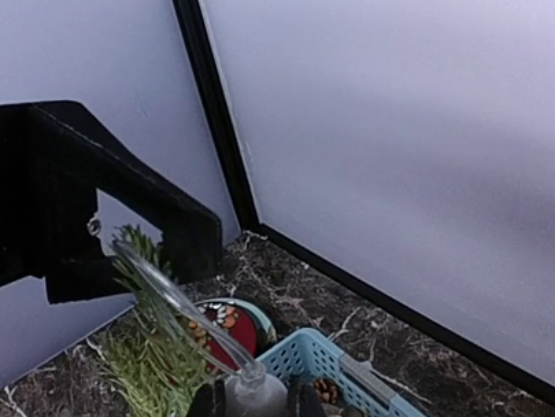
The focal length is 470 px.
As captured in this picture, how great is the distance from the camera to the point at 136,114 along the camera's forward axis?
2.282 ft

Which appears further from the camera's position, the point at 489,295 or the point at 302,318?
the point at 302,318

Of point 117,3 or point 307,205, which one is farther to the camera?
point 307,205

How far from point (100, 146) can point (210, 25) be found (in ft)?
2.051

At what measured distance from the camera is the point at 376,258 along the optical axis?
665mm

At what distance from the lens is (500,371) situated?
20.70 inches

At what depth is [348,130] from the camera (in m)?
0.568

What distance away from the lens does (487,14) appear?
34.8cm

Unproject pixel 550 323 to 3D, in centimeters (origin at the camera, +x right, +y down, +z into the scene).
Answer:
(30.6, 13.4, 46.0)

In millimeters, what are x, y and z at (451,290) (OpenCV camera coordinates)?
(222, 106, 568)

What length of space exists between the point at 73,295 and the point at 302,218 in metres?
0.640

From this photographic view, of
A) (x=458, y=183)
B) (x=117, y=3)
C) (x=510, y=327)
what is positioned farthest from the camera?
(x=117, y=3)

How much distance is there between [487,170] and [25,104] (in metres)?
0.421

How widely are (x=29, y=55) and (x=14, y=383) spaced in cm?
50.5

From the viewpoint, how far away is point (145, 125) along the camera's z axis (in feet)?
2.336

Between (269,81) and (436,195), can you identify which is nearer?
(436,195)

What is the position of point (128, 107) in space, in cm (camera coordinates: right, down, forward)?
(-22.8, -15.2, 68.1)

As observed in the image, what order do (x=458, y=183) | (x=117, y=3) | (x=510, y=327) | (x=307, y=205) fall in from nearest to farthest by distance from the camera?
(x=458, y=183)
(x=510, y=327)
(x=117, y=3)
(x=307, y=205)

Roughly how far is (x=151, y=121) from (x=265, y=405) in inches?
26.87

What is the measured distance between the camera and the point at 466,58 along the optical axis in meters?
0.389

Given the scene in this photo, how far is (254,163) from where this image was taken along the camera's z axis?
2.624 feet

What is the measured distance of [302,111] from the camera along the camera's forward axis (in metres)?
0.622

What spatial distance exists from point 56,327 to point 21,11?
1.648 ft
